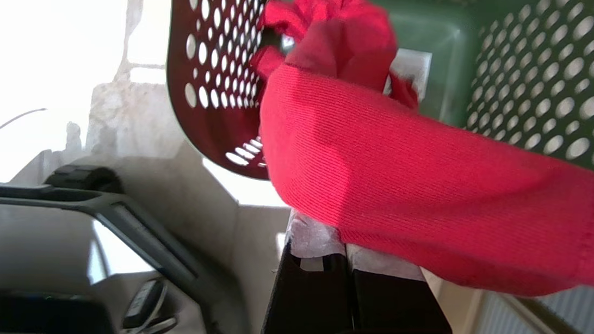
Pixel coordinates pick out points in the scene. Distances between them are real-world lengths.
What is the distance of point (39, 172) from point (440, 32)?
675 mm

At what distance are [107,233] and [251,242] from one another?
27.7 cm

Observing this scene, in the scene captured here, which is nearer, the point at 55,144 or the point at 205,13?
the point at 205,13

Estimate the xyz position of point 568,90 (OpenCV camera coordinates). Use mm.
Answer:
(264, -74, 338)

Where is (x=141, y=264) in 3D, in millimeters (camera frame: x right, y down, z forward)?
(-159, 99, 360)

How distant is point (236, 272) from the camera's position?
1.990ft

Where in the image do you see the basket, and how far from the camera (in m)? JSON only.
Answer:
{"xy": [543, 59], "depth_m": 0.377}

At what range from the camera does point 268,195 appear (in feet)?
1.938

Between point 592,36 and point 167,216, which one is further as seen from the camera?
point 167,216

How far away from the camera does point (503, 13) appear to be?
1.442 ft

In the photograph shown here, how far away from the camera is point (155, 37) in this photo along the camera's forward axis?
0.556 metres

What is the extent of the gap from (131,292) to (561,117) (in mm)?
469

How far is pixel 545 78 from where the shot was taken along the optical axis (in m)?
0.371

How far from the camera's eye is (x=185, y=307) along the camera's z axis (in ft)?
1.214

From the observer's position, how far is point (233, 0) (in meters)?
0.378

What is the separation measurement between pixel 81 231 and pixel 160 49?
0.326 m

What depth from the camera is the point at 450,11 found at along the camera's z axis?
1.667 ft

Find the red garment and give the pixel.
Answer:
[418,184]

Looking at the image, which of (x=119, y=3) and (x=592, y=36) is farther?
(x=119, y=3)
